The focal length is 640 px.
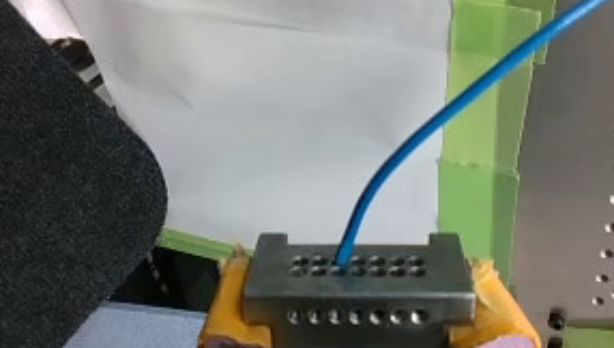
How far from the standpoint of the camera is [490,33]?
287mm

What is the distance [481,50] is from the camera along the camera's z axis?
294 mm

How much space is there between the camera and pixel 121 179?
47.7cm

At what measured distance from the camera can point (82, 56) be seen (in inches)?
18.78

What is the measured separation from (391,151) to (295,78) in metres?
0.068

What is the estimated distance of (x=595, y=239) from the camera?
33.6 centimetres

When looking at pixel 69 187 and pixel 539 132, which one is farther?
pixel 69 187

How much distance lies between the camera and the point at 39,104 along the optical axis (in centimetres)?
45.3

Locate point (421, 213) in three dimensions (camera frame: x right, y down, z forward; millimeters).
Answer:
(69, 24, 382)

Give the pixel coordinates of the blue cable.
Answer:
(447, 110)

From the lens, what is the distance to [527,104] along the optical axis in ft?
0.993

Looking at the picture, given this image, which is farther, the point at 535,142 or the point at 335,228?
the point at 335,228

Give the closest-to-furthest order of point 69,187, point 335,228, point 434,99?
point 434,99 → point 335,228 → point 69,187

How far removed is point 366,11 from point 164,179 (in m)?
0.235

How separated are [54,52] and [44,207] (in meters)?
0.106

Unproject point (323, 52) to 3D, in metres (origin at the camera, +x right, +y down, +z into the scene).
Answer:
(0.009, -0.064, 0.341)

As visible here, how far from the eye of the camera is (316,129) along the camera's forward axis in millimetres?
378

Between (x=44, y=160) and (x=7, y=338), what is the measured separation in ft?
0.390

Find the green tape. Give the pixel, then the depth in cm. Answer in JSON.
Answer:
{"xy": [469, 48], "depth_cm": 29.6}
